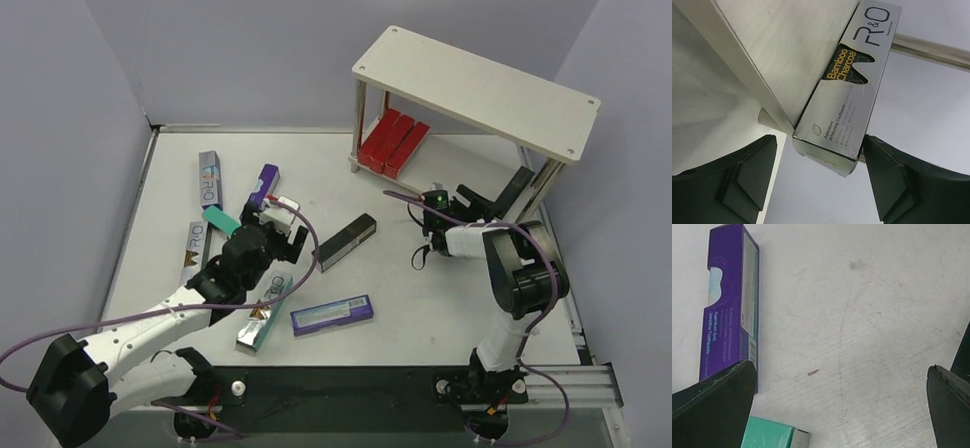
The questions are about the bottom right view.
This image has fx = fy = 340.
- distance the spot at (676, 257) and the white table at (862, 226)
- approx 250mm
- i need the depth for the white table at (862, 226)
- Maybe 400mm.
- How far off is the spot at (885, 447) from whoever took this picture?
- Looks like 295mm.
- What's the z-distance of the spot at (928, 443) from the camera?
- About 286mm from the camera.
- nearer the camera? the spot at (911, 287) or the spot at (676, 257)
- The spot at (911, 287) is the nearer one.
